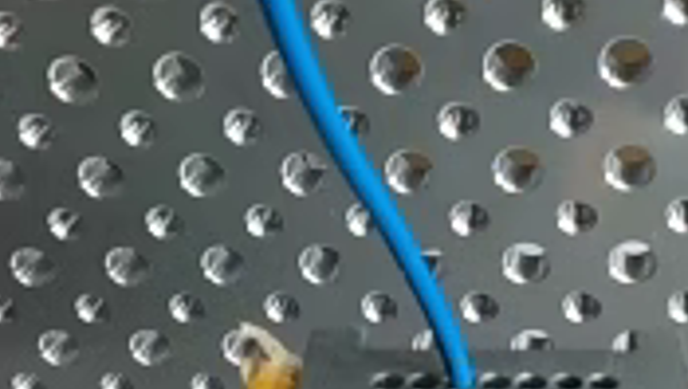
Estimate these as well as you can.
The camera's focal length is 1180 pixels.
> Would you say the spot at pixel (509, 163) or the spot at pixel (151, 383) is farther from the camera?
The spot at pixel (151, 383).
> Would you say the spot at pixel (178, 367) or the spot at pixel (619, 218) is farther from the camera?
The spot at pixel (178, 367).
> Would you say the spot at pixel (607, 115) or the spot at pixel (1, 229) is farther from the camera?
The spot at pixel (1, 229).
> Compute the depth of the spot at pixel (84, 163) in camera coordinates.
Around 23.2 cm.
